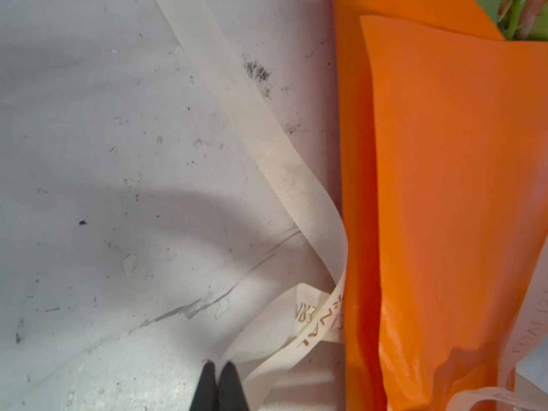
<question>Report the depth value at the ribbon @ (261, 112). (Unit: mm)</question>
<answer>170 mm</answer>
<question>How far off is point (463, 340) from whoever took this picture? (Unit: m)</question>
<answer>0.209 m</answer>
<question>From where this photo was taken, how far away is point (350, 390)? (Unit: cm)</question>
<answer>17.5 cm</answer>
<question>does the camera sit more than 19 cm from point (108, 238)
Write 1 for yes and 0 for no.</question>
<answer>0</answer>
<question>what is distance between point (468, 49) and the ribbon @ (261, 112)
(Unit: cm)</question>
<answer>12.0 cm</answer>
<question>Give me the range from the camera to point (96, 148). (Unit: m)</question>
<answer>0.122 m</answer>
